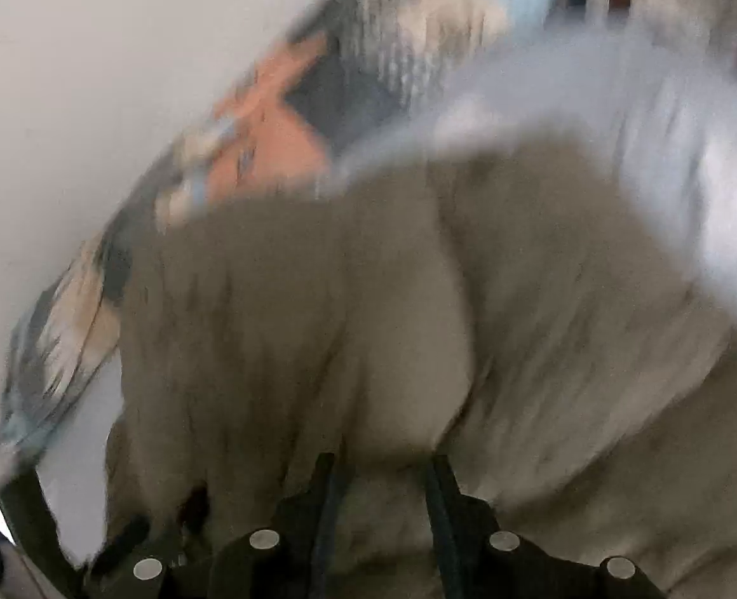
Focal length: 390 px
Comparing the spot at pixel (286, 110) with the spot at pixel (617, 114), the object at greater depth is the spot at pixel (286, 110).
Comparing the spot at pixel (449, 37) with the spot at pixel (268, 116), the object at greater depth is the spot at pixel (268, 116).
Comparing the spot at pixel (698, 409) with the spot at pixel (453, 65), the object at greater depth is the spot at pixel (453, 65).
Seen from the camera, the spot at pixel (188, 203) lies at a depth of 50.7cm.
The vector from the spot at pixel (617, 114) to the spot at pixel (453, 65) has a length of 24.4cm.
